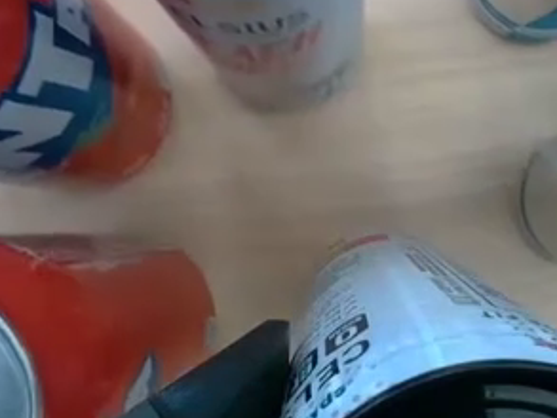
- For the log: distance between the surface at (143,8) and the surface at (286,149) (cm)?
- 8 centimetres.
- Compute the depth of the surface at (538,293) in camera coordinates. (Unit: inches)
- 9 inches.
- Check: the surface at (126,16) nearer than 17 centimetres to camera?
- No.
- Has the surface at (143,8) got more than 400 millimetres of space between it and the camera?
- No.
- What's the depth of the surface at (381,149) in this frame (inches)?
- 9 inches.
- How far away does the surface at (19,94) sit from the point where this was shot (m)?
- 0.14 metres.
